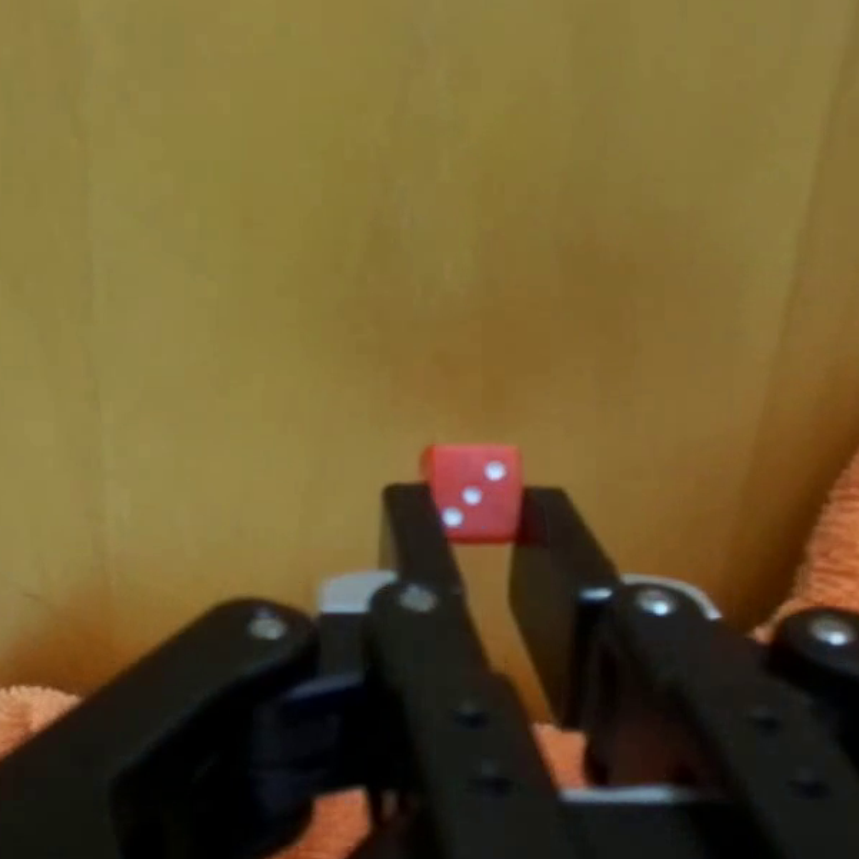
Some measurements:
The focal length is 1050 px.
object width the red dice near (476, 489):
1.5 cm.
